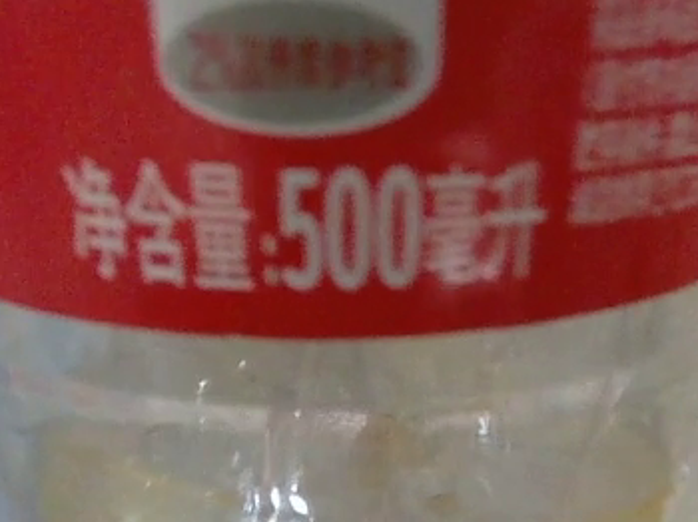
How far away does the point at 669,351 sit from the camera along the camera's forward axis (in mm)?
93

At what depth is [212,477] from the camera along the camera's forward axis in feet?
0.248

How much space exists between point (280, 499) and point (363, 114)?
38mm

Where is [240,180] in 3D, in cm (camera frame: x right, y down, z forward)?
(-0.8, -0.6, 6.3)

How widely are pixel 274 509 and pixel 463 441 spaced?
0.022m

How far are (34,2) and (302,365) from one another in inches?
1.49

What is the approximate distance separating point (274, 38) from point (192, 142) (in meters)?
0.010

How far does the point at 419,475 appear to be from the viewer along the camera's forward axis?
79 mm

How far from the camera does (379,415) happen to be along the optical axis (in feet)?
0.254

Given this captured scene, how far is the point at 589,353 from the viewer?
0.090 meters

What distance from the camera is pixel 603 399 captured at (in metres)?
0.093

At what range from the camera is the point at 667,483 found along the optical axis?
10.1 centimetres

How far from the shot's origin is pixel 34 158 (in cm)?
6.5

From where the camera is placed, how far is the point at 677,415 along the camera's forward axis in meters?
0.097

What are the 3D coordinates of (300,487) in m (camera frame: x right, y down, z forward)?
(-0.005, 0.022, 0.076)

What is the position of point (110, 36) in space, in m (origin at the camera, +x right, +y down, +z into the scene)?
(-0.017, -0.016, 0.059)
